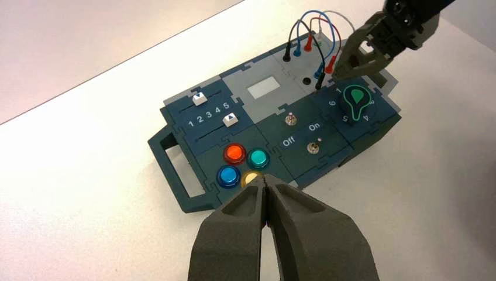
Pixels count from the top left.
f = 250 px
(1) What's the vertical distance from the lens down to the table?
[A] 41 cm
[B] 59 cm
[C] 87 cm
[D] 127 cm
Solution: A
